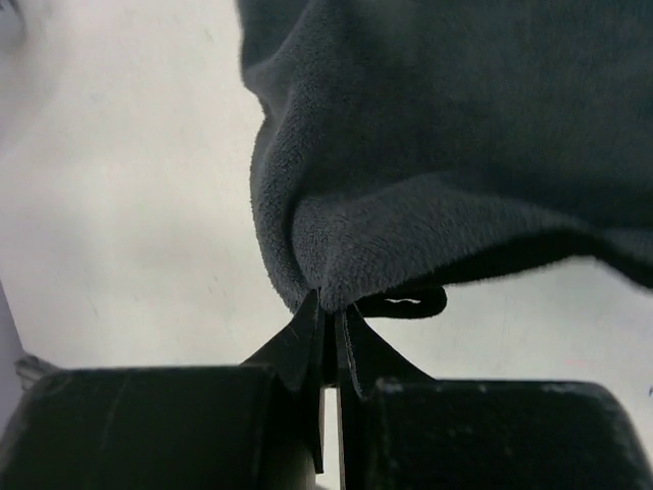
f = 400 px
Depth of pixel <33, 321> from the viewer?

Looks like 0.591 metres.

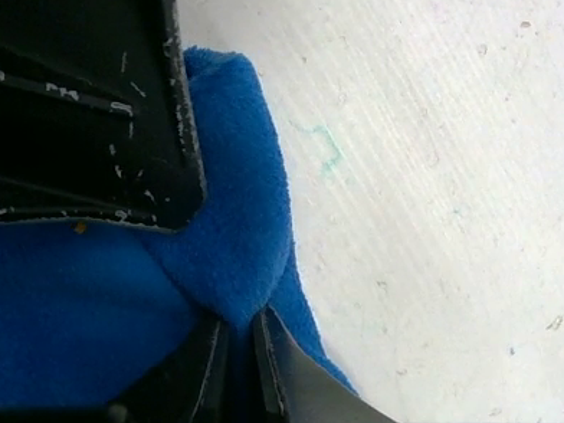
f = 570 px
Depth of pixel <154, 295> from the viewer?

Looks like 0.132 metres.

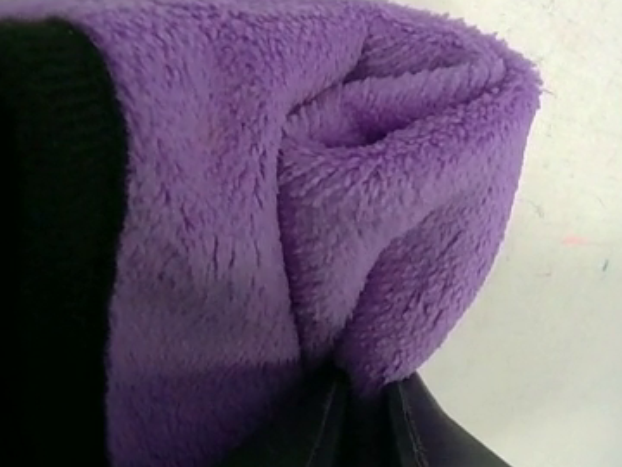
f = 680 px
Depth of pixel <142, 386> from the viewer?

Looks like 0.101 metres.

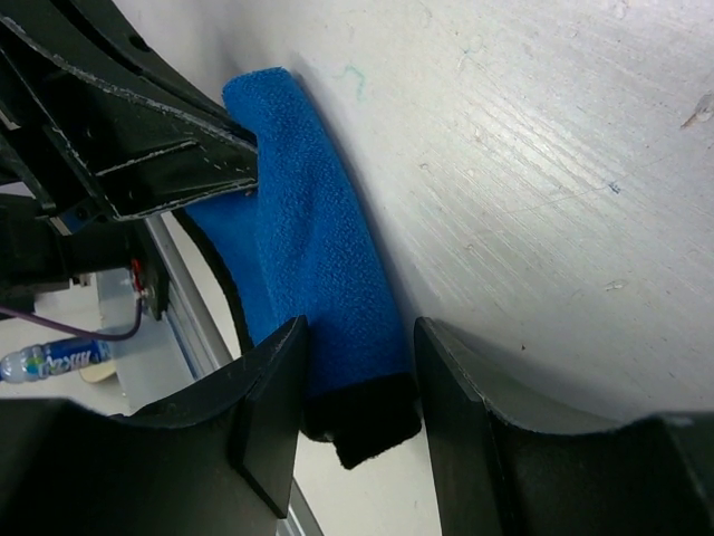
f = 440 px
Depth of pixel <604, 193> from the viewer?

Looks like 0.097 metres.

